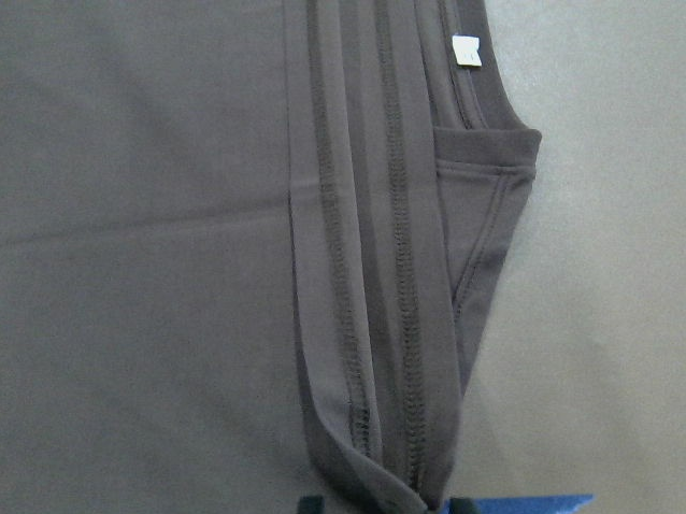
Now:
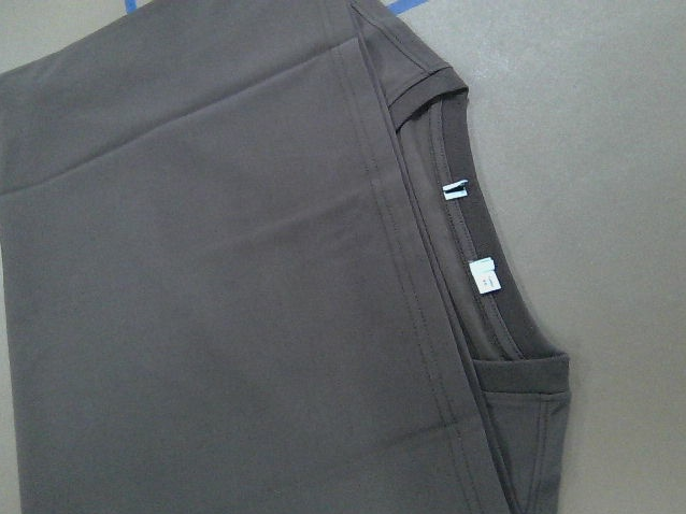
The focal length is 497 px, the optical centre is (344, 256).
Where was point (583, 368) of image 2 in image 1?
[552, 155]
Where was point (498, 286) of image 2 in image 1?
[478, 63]
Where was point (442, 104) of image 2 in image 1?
out of view
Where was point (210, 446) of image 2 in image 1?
[78, 168]
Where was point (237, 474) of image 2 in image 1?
[102, 202]
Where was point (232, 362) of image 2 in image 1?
[143, 87]
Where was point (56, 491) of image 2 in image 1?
out of view
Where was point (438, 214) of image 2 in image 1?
out of view
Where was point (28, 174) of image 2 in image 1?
out of view
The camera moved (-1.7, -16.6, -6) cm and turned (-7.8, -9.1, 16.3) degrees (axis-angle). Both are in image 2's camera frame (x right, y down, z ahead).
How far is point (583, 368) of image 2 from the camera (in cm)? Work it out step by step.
Same point in image 1: (552, 155)
Lens distortion: small
Without the rotation = (552, 155) rotated by (7.8, 9.1, -16.3) degrees = (611, -4)
Shift in y = -4 − 368 = -372 px
Pixels from centre = -4 − 256 = -260 px
Depth = (focal length × move down − pixels from centre × move ahead) / shift = (497 × (-16.6) − (-260) × (-6)) / (-372) = (-8250.2 − 1560) / (-372) = -9810.2 / (-372) = 26.4 cm
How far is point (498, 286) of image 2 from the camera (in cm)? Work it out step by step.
Same point in image 1: (478, 63)
Lens distortion: small
Without the rotation = (478, 63) rotated by (7.8, 9.1, -16.3) degrees = (500, -78)
Shift in y = -78 − 286 = -364 px
Pixels from centre = -78 − 256 = -334 px
Depth = (focal length × move down − pixels from centre × move ahead) / shift = (497 × (-16.6) − (-334) × (-6)) / (-364) = (-8250.2 − 2004) / (-364) = -10254.2 / (-364) = 28.2 cm
